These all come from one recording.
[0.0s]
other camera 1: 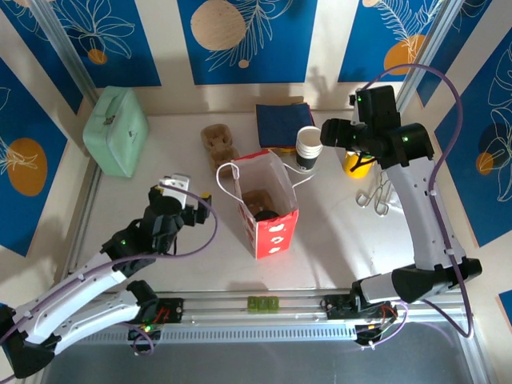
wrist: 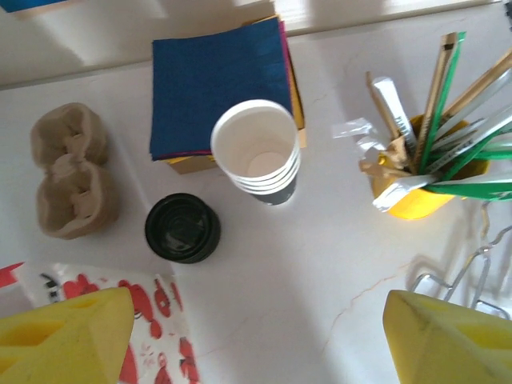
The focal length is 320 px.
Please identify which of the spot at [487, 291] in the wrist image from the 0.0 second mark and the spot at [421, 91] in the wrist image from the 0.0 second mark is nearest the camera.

The spot at [487, 291] in the wrist image from the 0.0 second mark

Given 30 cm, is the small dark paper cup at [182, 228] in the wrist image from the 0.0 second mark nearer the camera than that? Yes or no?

No

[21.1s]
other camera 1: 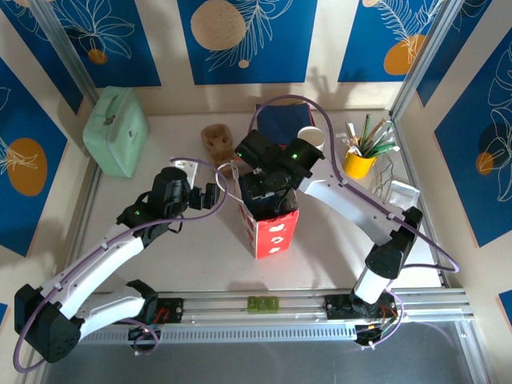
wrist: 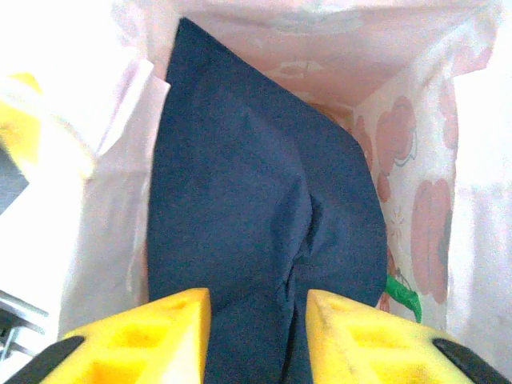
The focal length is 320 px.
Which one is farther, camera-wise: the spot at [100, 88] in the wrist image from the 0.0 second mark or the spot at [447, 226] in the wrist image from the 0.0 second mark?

The spot at [100, 88] in the wrist image from the 0.0 second mark

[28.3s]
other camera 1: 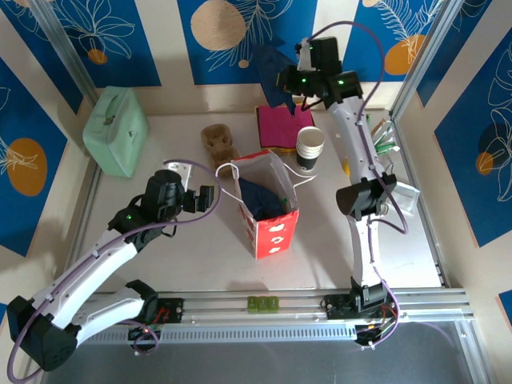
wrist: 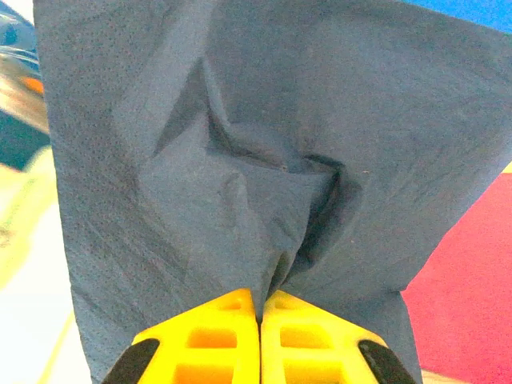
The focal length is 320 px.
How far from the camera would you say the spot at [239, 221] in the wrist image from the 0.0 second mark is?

About 45.8 cm

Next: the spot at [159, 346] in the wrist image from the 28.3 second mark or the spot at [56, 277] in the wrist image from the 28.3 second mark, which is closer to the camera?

The spot at [159, 346] in the wrist image from the 28.3 second mark

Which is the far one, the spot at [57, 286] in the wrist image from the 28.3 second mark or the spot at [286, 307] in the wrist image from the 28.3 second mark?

The spot at [57, 286] in the wrist image from the 28.3 second mark

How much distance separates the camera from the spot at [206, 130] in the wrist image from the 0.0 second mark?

About 43.4 cm

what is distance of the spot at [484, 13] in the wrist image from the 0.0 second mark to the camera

About 49.1 cm

